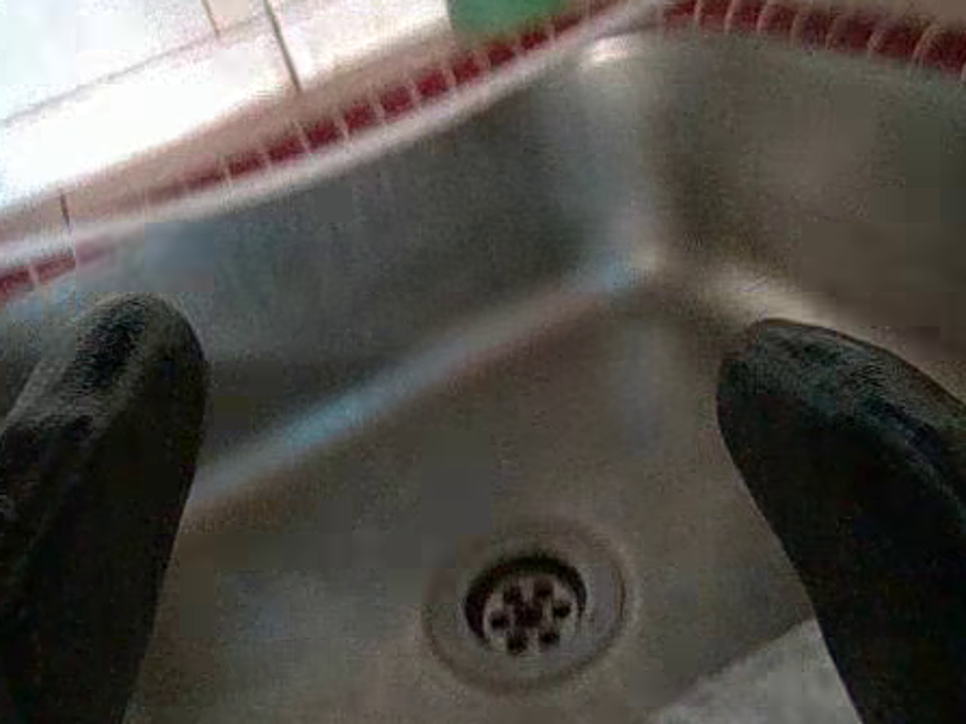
<question>Set the gripper width for the drain at pixel (524, 612): how wide is it?</question>
<answer>~3.1 in</answer>
<question>How far back from the lens is the drain at pixel (524, 612)?</question>
<answer>~13.9 in</answer>
